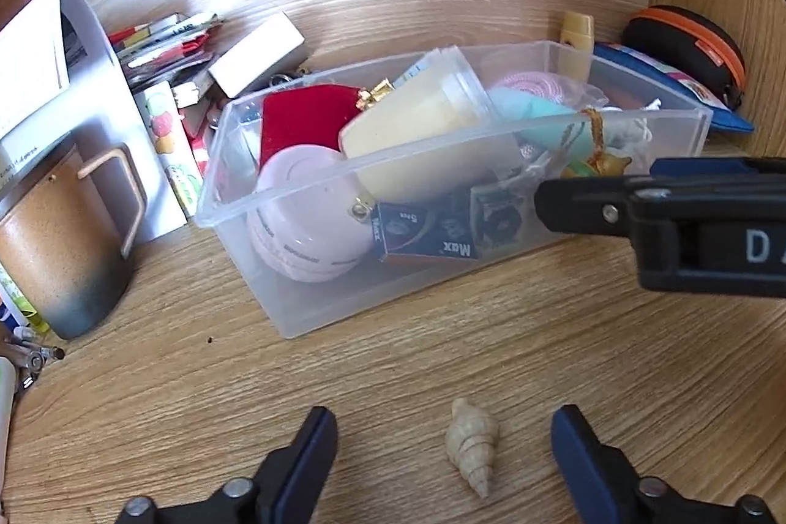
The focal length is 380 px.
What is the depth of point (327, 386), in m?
0.15
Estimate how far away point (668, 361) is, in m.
0.15
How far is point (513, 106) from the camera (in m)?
0.17
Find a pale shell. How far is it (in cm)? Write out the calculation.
Position in the image: (474, 445)
Endpoints: (444, 443), (496, 452)
Span in the image = √((496 - 444)² + (452 - 443)²) = 53 px
Actual span ≈ 1.7 cm
Depth = focal length × actual span / span in the image = 380 × 1.7 / 53 = 12.2 cm
